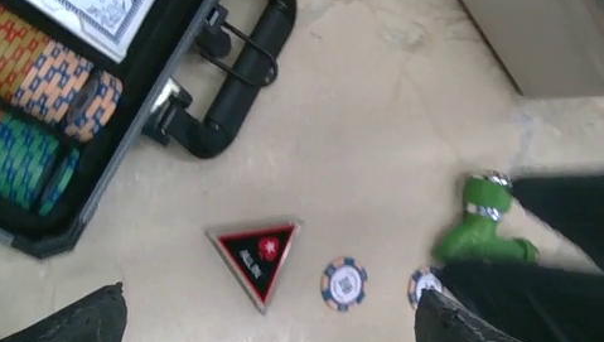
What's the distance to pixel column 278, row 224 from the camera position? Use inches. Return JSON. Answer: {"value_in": 14.9}
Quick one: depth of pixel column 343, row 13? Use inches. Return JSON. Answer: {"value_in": 16.2}
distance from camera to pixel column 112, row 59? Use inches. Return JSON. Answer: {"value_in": 12.0}
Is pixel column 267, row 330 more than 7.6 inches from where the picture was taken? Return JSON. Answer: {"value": true}
